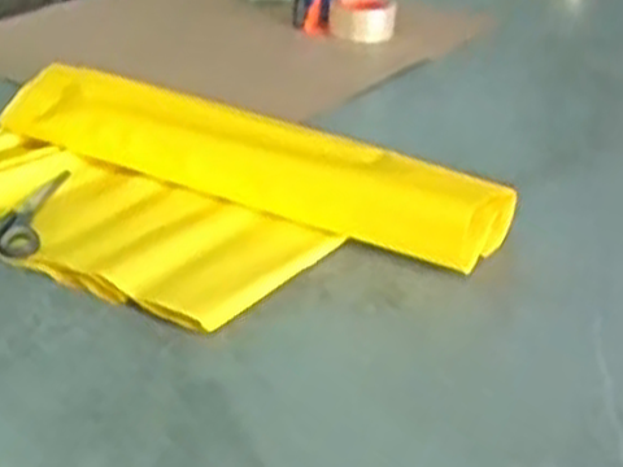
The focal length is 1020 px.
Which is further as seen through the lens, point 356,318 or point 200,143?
point 200,143

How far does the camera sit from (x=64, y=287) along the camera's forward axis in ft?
3.047

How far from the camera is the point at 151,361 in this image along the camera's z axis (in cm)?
83.3

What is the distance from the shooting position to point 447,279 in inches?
38.92

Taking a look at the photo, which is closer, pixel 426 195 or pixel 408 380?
pixel 408 380

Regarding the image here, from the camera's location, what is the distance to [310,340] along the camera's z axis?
893 mm

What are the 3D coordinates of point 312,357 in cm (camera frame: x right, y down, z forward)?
(0.1, 10.5, 86.8)

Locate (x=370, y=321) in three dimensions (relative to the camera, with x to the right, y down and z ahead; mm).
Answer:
(53, 79, 927)

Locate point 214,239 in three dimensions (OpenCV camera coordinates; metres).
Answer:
(-0.092, 0.006, 0.965)

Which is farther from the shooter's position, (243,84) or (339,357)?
(243,84)

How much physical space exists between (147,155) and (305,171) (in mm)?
193

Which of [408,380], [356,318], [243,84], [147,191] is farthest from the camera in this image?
[243,84]

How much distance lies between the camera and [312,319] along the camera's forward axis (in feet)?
3.021

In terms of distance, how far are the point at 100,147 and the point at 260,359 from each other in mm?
409

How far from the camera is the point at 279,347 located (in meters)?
0.871

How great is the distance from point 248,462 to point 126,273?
9.60 inches

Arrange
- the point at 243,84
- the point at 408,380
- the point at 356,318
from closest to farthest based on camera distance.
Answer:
the point at 408,380 < the point at 356,318 < the point at 243,84

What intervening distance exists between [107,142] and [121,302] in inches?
11.65

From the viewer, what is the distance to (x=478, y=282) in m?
1.003

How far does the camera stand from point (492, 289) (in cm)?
100.2

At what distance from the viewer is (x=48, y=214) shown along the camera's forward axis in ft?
3.379

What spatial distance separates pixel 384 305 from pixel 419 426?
0.623ft

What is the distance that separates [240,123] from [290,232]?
16.5 cm
